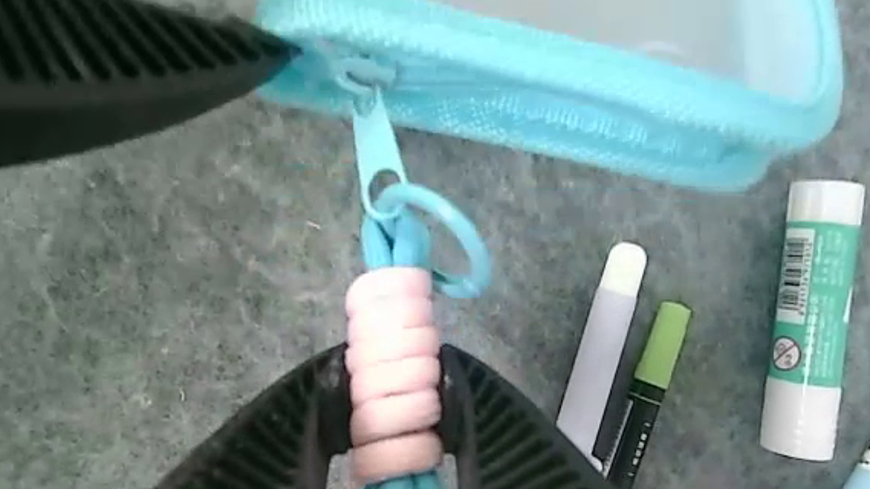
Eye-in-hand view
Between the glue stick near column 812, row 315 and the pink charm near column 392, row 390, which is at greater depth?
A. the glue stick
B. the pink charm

A

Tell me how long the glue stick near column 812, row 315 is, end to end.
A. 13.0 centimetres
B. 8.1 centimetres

B

